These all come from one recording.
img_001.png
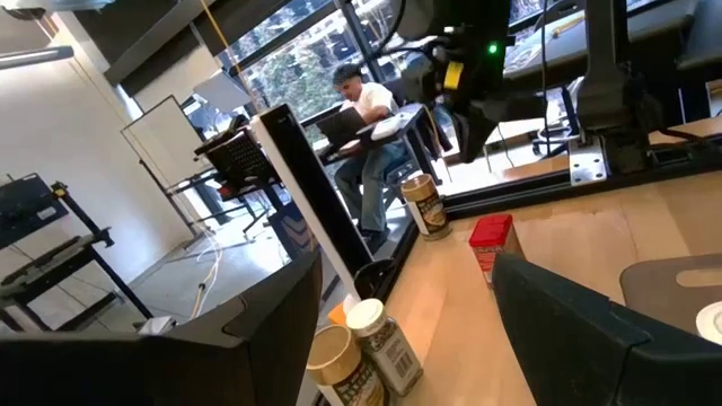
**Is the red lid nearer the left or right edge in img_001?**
right

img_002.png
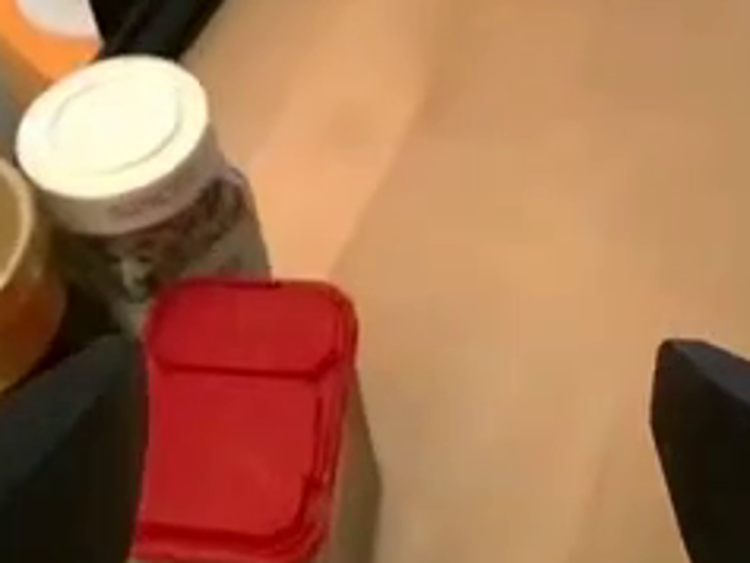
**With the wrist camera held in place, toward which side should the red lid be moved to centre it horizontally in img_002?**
right

